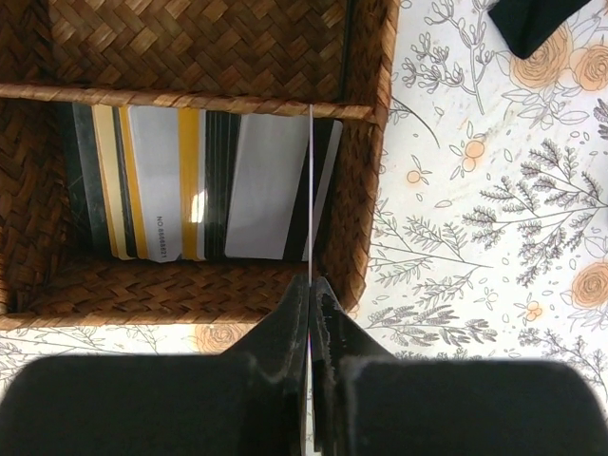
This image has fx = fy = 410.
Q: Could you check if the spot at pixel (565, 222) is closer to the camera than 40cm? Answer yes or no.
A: Yes
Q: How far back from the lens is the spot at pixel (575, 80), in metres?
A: Around 0.25m
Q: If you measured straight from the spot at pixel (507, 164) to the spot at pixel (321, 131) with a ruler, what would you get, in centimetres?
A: Around 13cm
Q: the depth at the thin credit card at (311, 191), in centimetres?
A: Around 23cm
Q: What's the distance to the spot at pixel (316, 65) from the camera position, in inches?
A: Around 9in
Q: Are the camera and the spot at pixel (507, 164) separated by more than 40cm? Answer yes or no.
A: No
